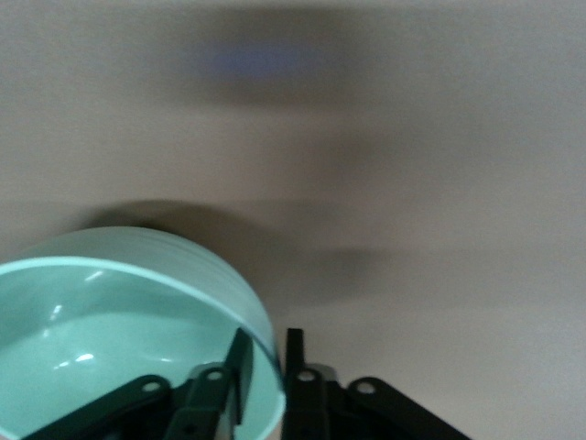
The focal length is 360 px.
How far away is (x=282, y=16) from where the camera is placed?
122 millimetres

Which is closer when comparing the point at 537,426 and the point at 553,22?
the point at 553,22

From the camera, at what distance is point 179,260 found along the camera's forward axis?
4.77 inches

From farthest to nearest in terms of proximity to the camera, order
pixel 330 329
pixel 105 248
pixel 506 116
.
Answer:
1. pixel 330 329
2. pixel 506 116
3. pixel 105 248

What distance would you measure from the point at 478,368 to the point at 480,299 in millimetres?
59

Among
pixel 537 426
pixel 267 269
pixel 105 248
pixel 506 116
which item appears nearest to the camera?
pixel 105 248

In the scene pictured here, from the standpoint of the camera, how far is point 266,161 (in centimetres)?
14.9

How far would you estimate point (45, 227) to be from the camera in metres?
0.165

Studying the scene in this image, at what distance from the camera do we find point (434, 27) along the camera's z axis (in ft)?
0.408

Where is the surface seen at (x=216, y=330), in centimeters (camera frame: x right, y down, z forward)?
(-4.0, 5.5, 18.0)

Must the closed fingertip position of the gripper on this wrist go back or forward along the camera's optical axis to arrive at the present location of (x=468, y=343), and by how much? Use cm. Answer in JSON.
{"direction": "forward", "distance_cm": 4.2}

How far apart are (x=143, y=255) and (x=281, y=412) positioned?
0.269ft

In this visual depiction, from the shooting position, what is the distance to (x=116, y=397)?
0.106 m

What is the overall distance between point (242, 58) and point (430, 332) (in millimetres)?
172

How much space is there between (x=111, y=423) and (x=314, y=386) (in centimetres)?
5.8

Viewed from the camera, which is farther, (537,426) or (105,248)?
(537,426)

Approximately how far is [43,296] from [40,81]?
3.57 inches

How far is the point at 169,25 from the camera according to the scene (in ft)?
0.405

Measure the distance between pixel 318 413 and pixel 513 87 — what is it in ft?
0.442

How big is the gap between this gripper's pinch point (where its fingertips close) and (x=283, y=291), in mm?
32

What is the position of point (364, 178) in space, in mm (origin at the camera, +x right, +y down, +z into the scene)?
(30, -19, 153)

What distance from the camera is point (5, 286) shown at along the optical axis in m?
0.138

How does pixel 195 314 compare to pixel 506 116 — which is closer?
pixel 506 116

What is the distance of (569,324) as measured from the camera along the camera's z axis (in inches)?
7.83

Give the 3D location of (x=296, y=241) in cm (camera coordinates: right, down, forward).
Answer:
(0.0, 1.0, 16.9)

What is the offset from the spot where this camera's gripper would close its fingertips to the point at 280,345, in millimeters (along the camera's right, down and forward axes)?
(2, 10, 36)

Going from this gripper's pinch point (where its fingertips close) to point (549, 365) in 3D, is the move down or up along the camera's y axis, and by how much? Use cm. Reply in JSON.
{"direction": "down", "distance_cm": 2.9}
